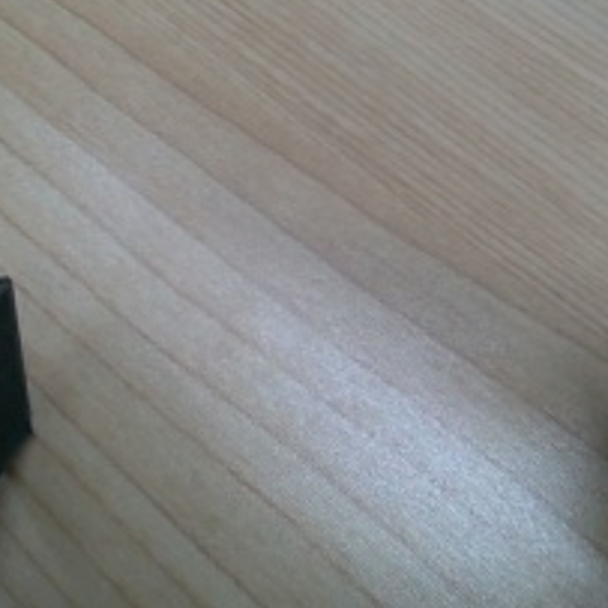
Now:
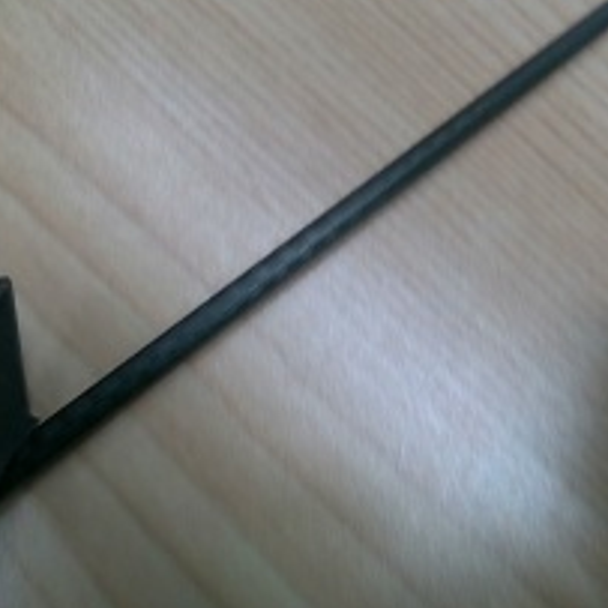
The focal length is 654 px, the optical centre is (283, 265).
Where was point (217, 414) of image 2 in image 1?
[70, 83]
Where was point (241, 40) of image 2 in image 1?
out of view
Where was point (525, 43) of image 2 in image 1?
out of view
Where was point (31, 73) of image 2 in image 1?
out of view
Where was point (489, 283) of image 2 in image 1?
out of view
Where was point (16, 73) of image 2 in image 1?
out of view
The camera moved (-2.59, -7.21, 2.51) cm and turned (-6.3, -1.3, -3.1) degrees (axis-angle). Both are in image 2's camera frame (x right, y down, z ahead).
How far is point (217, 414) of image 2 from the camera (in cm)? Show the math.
In image 1: (70, 83)
Lens distortion: small
Without the rotation = (70, 83) rotated by (6.3, 1.3, 3.1) degrees = (91, -7)
Shift in y = -7 − 414 = -421 px
Pixels from centre = -7 − 265 = -272 px
Depth = (focal length × move down − pixels from centre × move ahead) ÷ shift = (654 × (-7.21) − (-272) × 2.51) ÷ (-421) = (-4715.34 − (-682.72)) ÷ (-421) = -4032.62 ÷ (-421) = 9.6 cm
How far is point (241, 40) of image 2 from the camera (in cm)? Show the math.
In image 1: out of view, so can't triangulate
Estimated depth ≈ 11.8 cm
